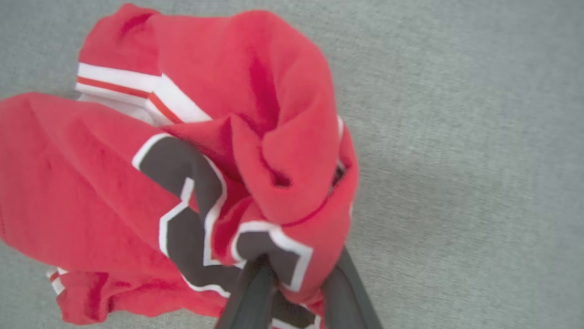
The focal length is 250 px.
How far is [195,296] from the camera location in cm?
13.8

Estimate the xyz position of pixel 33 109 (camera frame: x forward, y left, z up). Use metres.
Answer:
(0.134, 0.141, 0.030)

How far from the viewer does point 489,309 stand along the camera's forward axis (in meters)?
0.151

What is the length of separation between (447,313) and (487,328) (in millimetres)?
28

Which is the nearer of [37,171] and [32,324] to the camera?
[37,171]

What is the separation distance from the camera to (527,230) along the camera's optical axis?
15.4 centimetres

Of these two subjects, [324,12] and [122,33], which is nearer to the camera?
[122,33]

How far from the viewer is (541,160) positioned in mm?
157

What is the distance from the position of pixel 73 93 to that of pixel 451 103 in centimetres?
23.8

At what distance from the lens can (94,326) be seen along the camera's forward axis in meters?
0.162

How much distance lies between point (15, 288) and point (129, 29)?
0.632ft

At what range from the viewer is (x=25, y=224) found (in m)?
0.134

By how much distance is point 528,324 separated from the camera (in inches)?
5.92

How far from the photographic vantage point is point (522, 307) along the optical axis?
0.495 feet

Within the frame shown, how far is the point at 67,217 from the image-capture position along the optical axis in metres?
0.133

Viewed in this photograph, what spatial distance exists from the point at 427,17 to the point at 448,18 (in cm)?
1.4

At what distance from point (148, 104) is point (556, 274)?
262 millimetres

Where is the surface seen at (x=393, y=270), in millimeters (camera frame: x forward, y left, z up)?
(152, -62, -64)

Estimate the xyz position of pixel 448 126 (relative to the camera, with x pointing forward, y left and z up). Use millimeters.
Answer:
(156, -96, 23)

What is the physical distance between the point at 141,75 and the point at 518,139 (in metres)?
0.224

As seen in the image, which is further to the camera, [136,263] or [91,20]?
[91,20]
